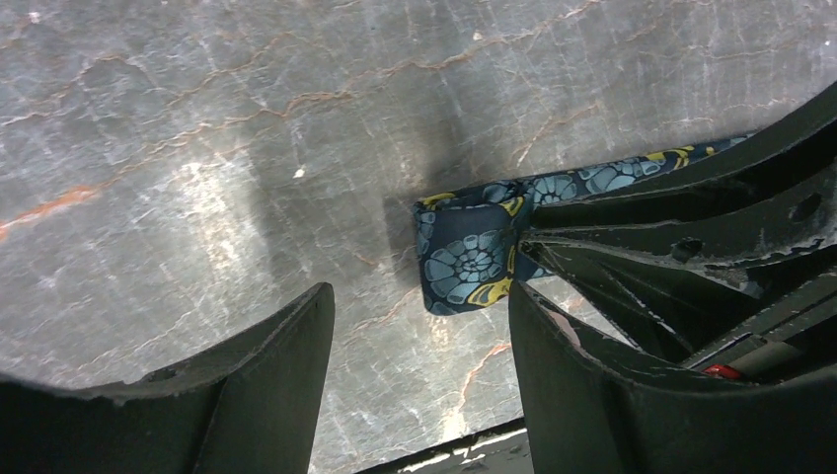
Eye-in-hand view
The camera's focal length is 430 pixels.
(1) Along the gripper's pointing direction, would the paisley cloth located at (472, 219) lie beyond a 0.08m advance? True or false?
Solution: false
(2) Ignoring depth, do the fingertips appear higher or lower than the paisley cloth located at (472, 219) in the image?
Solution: lower
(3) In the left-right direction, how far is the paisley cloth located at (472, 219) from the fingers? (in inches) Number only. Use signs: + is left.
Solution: -0.8
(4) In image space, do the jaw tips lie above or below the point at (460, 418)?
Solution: above
